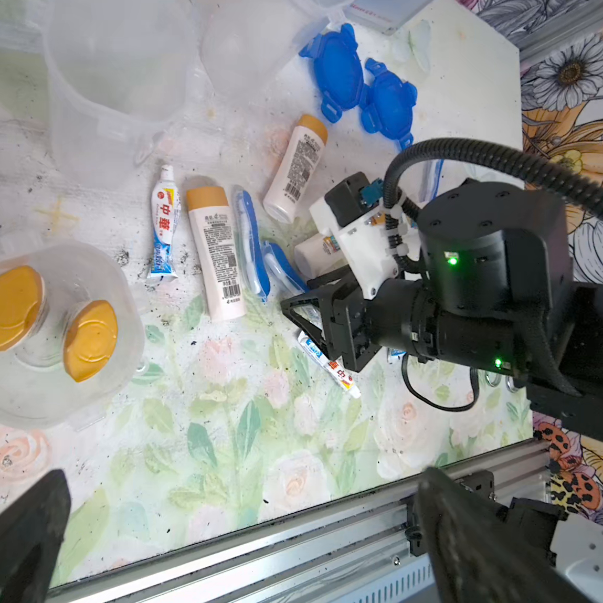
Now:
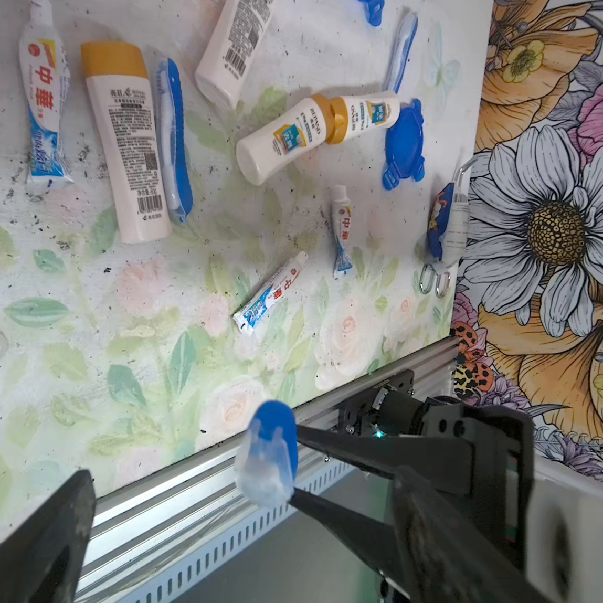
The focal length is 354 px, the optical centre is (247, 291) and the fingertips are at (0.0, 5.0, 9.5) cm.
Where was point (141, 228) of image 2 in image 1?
[225, 309]
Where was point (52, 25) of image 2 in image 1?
[172, 180]
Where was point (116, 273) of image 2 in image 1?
[199, 346]
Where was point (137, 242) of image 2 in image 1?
[219, 321]
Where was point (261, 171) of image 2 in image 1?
[313, 267]
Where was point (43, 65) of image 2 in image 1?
[165, 203]
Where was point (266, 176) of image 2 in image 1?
[319, 271]
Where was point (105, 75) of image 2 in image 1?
[201, 207]
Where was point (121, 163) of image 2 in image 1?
[211, 263]
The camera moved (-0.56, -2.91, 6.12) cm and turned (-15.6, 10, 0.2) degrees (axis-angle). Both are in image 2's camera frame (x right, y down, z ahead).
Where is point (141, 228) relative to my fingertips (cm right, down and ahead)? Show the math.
Same point in image 1: (225, 309)
Lens distortion: small, but non-square pixels can throw off triangulation
Depth by eye: about 24.5 cm
Right of the camera: about -7.4 cm
Down from the camera: about -4.1 cm
Offset = (right, down, depth) - fingertips = (-7.4, -4.1, 24.5) - (0.0, 5.0, 9.5) = (-7.4, -9.1, 15.0) cm
Between the fingers? no
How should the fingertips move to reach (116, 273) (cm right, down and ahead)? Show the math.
Same point in image 1: (199, 346)
Lens distortion: small, but non-square pixels can throw off triangulation
Depth by eye: about 26.5 cm
Right of the camera = (x - centre x) * depth / focal length = (116 - 247) * 26.5 / 354 = -9.8 cm
Down from the camera = (y - centre y) * depth / focal length = (273 - 291) * 26.5 / 354 = -1.3 cm
Offset = (right, down, depth) - fingertips = (-9.8, -1.3, 26.5) - (0.0, 5.0, 9.5) = (-9.8, -6.3, 17.0) cm
Between the fingers? no
